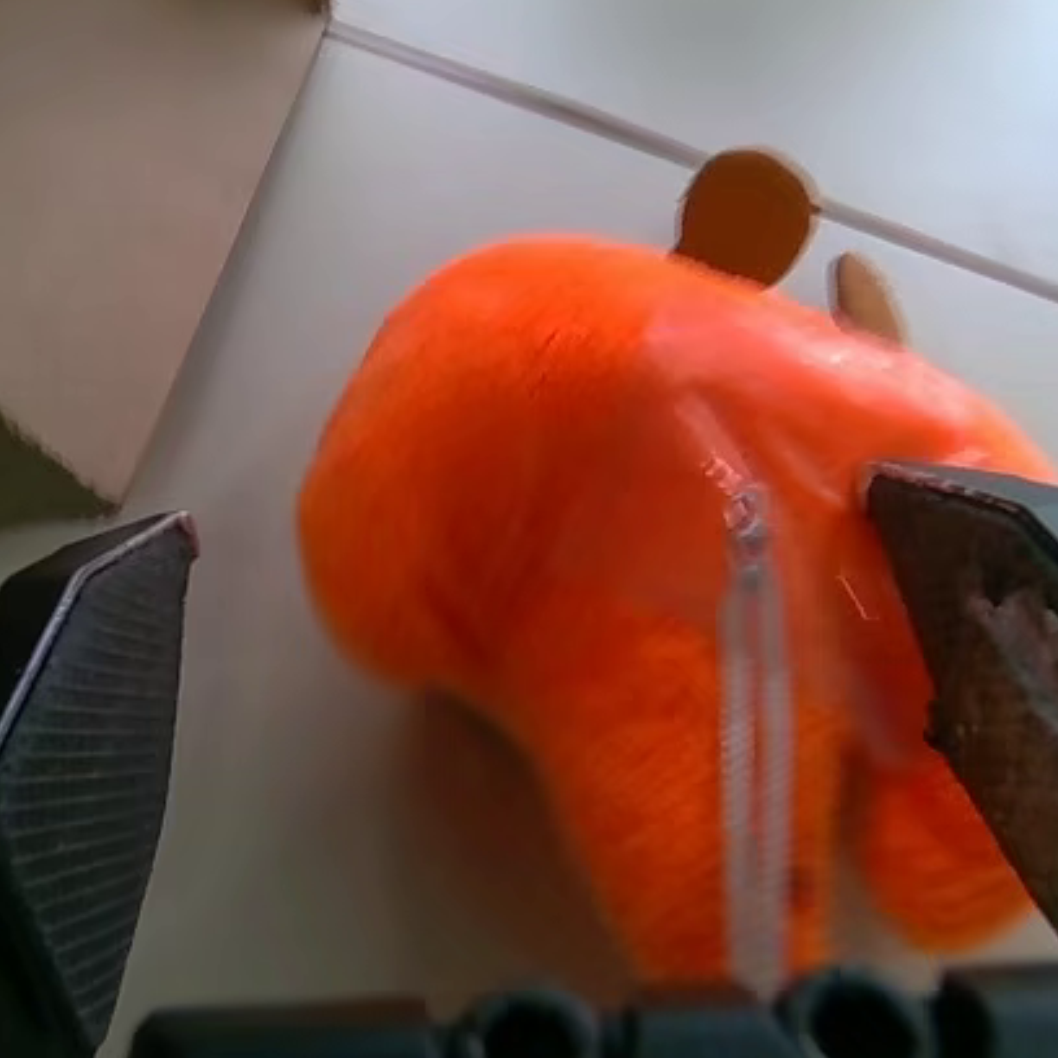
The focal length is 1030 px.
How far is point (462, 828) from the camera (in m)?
0.122
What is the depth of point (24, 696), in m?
0.068
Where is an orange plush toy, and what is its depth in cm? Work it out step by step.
Location: (584, 522)
Edge pixels: (312, 591), (908, 627)
Size in pixels = sqrt((908 - 312)^2 + (627 - 591)^2) = 597 px
True size ≈ 6.3 cm
Distance = focal length * true size / size in pixels = 1030 * 6.3 / 597 = 10.9 cm
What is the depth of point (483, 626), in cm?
11.0
